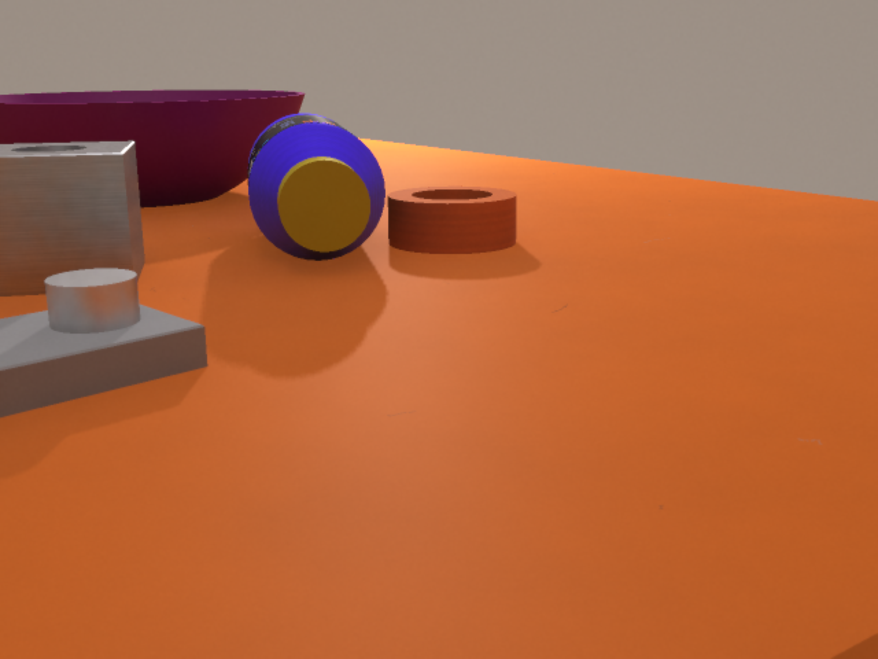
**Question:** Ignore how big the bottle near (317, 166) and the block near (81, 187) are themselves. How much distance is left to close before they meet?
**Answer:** 1.5 in

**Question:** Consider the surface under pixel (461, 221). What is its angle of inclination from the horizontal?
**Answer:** 90°

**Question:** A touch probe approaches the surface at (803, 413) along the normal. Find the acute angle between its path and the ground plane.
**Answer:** 90°

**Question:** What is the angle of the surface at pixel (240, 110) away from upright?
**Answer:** 21°

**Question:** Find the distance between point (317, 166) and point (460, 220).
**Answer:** 2.7 in

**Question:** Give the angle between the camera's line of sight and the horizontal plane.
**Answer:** 15°

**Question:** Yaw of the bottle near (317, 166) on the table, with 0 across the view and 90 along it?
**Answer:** 79°

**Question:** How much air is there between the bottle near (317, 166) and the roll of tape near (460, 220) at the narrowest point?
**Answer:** 0.2 in

